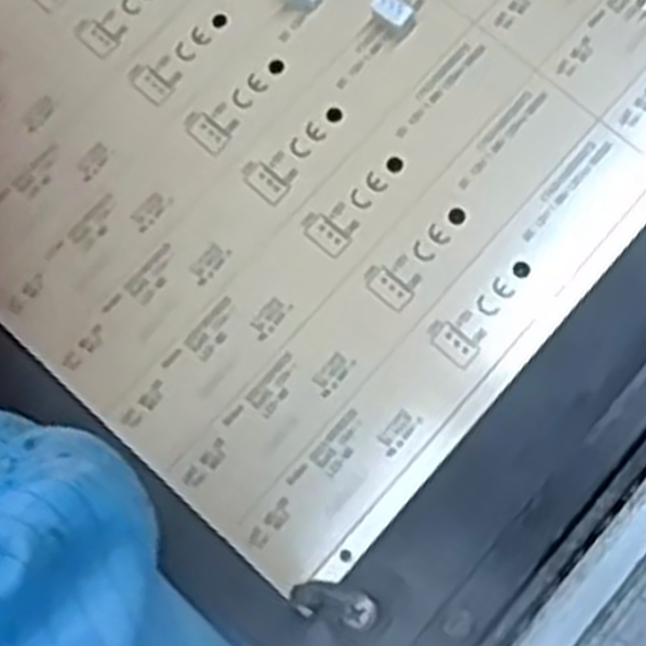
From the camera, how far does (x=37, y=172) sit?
0.936ft

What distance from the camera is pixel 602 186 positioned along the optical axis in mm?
262

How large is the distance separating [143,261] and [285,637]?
0.303ft

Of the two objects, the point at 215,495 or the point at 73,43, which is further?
the point at 73,43

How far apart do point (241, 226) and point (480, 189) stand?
0.190 ft

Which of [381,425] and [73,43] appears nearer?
[381,425]

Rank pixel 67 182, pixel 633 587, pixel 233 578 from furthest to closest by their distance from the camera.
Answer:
pixel 67 182 > pixel 233 578 > pixel 633 587

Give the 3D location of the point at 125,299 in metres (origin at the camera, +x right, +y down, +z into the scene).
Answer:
(-0.046, -0.006, 0.274)

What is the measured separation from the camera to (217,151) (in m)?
0.279

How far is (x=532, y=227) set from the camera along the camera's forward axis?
0.263m

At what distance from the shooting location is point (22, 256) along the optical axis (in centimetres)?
28.0

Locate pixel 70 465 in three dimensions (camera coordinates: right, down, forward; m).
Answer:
(-0.040, 0.022, 0.190)

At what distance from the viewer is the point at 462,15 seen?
277 millimetres

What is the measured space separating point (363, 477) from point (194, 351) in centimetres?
4.9

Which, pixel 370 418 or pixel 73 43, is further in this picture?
pixel 73 43

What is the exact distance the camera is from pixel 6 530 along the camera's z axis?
0.173 meters

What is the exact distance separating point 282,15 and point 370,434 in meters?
0.108

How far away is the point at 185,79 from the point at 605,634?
0.539ft

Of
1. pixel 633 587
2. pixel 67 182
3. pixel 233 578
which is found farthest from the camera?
pixel 67 182

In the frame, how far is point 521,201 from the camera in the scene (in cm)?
26.5

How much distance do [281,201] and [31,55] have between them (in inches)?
3.02

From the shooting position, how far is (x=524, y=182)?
0.265 m

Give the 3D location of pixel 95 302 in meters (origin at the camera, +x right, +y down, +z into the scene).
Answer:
(-0.053, -0.005, 0.275)
